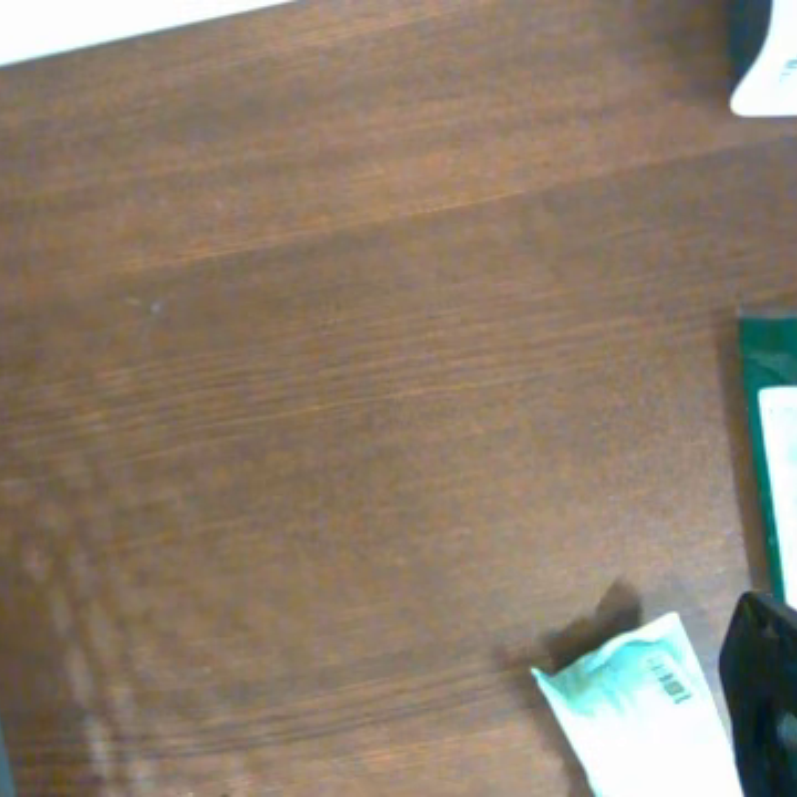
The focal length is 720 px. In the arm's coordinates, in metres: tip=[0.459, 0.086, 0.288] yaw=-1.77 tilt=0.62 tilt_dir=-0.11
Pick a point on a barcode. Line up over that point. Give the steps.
Barcode: pixel (660, 671)
Where the gripper would land: (352, 549)
Offset right in the image ≈ 0.150 m
Offset up in the image ≈ -0.055 m
Image right, in the arm's axes = (cos(yaw), sin(yaw)) = (cos(-1.77), sin(-1.77)) = (-0.198, -0.980)
Image up, in the arm's axes = (-sin(yaw), cos(yaw)) = (0.980, -0.198)
Move = offset right · image right + offset up · image up = 0.150 · (-0.198, -0.980) + (-0.055) · (0.980, -0.198) = (-0.084, -0.136) m
Goal = tip + move = (0.459, 0.086) + (-0.084, -0.136) = (0.375, -0.050) m
Distance to move = √((-0.084)² + (-0.136)²) = 0.160 m
Lined up before moving (within 0.02 m)? 0.160 ≥ 0.02, so no
